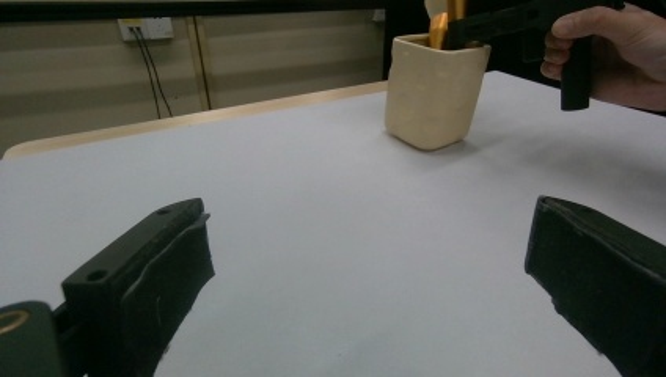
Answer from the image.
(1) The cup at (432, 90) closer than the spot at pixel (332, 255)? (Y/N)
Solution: N
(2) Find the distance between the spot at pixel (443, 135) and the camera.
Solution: 37.3 centimeters
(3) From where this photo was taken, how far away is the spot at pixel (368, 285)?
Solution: 22.8 centimeters
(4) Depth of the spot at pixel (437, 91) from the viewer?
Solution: 33.9 centimeters
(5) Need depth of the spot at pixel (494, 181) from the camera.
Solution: 33.9 centimeters
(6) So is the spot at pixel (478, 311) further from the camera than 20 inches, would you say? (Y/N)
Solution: N
